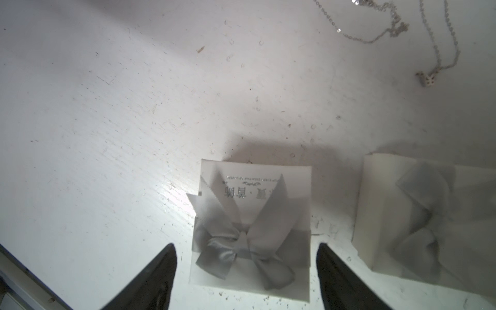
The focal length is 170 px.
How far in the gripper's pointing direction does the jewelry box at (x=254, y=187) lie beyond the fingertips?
Roughly 1.1 in.

